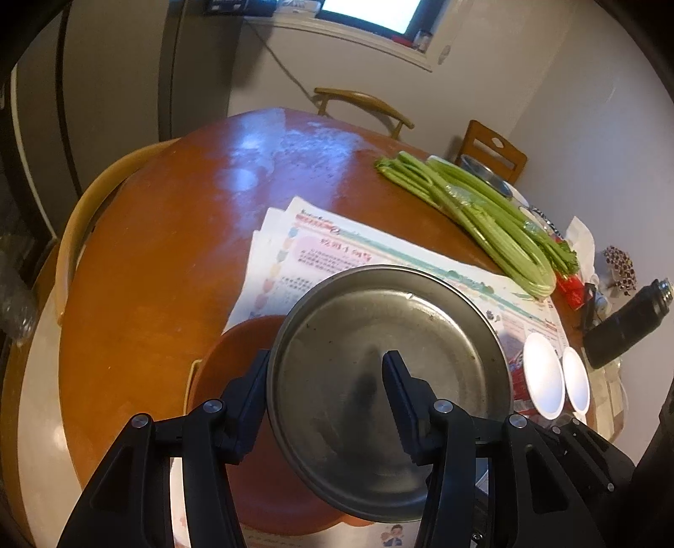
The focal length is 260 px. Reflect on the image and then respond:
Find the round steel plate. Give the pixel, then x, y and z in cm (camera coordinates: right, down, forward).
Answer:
[379,337], at (2.6, 2.7, 14.0)

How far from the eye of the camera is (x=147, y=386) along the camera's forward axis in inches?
6.04

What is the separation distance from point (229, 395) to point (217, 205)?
0.26m

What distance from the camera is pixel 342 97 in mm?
1004

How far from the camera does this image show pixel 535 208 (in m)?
0.60

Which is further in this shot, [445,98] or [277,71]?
[445,98]

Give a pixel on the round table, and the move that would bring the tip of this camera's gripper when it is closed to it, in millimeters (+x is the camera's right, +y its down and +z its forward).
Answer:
[168, 236], offset (-176, -91, 104)

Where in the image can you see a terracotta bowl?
(236, 358)

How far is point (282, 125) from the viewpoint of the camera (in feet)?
1.52

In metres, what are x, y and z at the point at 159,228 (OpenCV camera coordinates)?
(-0.191, -0.066, 0.236)

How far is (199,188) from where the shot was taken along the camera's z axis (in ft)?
0.94

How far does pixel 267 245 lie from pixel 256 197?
8.5cm

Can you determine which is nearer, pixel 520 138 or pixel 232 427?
pixel 232 427

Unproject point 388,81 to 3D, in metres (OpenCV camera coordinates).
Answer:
(0.269, -0.996, 0.935)

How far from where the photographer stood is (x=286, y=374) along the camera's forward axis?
115mm

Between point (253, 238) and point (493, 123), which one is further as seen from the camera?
point (493, 123)

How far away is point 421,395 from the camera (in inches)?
3.34

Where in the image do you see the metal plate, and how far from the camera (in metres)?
(375,357), 0.134 metres

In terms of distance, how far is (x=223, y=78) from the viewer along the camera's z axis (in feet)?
2.61

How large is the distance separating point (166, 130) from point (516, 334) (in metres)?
0.99

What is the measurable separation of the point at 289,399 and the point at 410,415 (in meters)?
0.06
